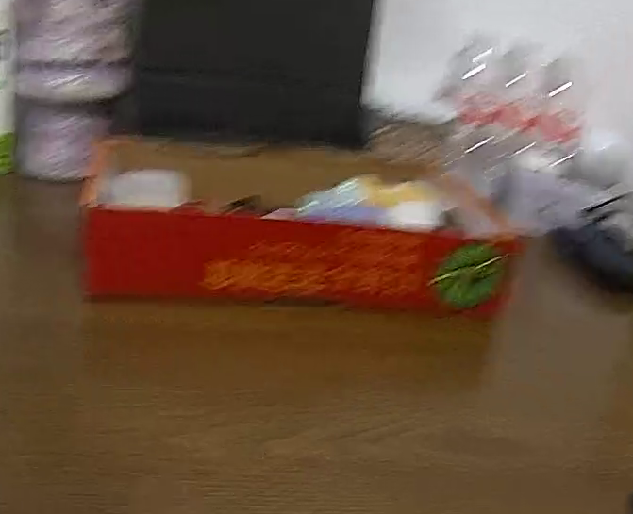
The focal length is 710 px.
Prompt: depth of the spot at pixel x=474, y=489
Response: The range from the camera to the spot at pixel x=474, y=489 is 0.350 meters.

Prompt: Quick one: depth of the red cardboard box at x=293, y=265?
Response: The camera's distance to the red cardboard box at x=293, y=265 comes out to 0.508 meters.

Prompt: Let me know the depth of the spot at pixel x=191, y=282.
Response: The distance from the camera to the spot at pixel x=191, y=282 is 0.498 meters.

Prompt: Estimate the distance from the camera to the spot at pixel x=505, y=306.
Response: The estimated depth of the spot at pixel x=505, y=306 from the camera is 0.593 meters.

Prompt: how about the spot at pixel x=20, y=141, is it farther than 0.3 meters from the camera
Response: yes

